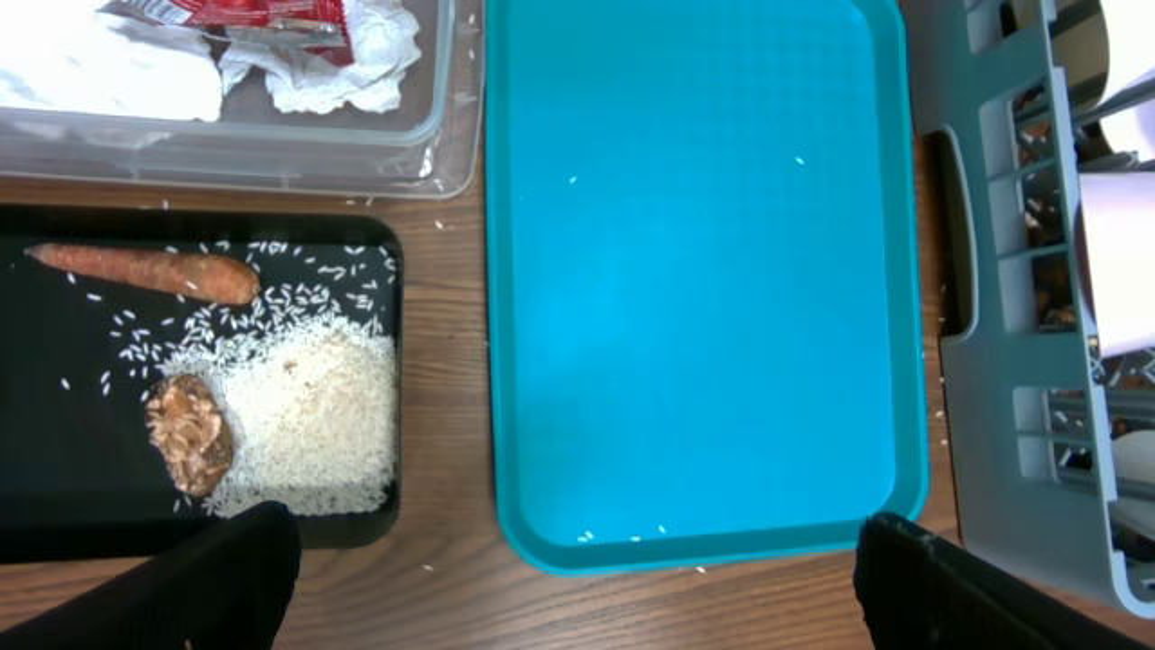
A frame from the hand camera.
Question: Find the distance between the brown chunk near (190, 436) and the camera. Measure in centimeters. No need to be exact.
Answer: approximately 33 centimeters

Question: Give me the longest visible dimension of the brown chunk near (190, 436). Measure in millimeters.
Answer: approximately 65 millimeters

